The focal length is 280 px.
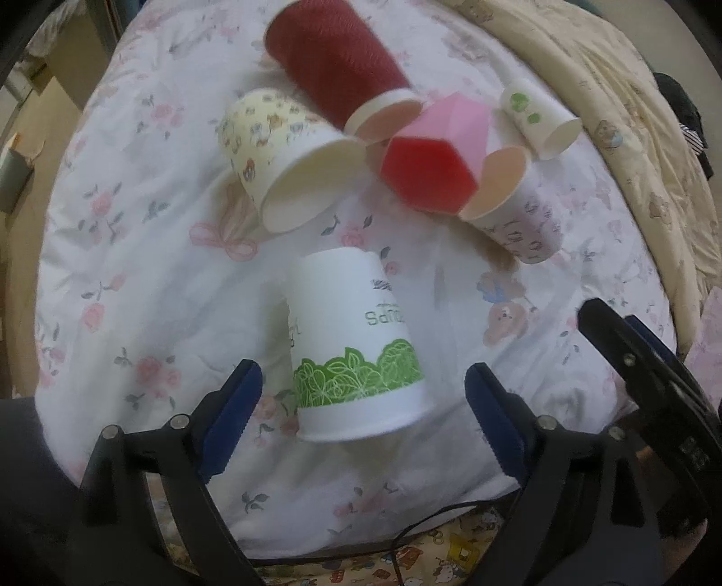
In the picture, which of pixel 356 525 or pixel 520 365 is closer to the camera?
pixel 356 525

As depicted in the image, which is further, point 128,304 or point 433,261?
point 433,261

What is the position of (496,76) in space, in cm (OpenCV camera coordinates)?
(17.5, -28.0, 25.3)

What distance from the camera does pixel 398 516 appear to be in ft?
0.48

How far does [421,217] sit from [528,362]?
142 millimetres

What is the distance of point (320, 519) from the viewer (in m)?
0.13

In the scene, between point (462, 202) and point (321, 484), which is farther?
point (462, 202)

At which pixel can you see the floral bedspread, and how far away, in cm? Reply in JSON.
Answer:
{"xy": [135, 270], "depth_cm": 13.5}

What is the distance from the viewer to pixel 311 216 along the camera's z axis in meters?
0.17

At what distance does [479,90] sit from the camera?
0.24m

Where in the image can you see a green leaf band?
(356, 380)

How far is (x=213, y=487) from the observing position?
120mm

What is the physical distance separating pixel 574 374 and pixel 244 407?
0.873 ft

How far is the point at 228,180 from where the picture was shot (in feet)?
0.53

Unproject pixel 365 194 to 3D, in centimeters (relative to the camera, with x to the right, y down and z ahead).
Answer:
(0.2, -6.6, 18.8)

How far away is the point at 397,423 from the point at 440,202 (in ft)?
0.46

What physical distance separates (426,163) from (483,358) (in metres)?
0.14

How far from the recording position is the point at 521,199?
0.477 feet

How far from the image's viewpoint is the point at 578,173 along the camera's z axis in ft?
0.80
